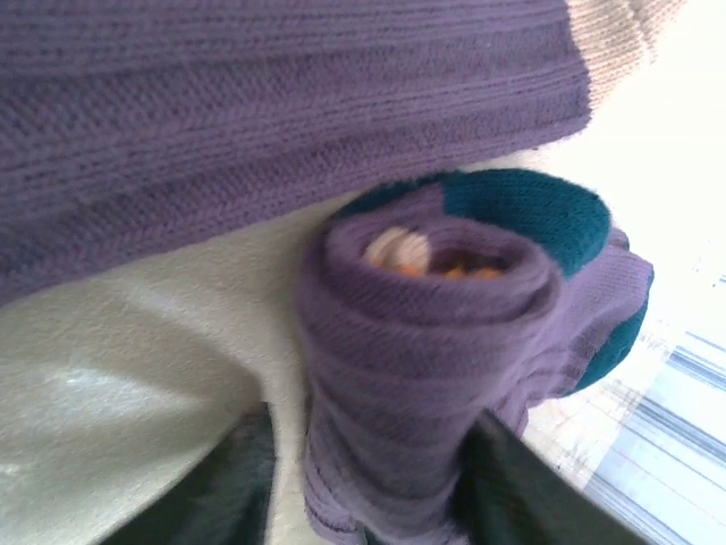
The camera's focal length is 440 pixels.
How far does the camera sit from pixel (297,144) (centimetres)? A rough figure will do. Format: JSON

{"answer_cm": 6}

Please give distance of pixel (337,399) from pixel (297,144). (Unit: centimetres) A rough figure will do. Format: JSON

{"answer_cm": 4}

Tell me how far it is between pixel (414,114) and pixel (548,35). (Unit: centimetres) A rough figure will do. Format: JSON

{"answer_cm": 3}

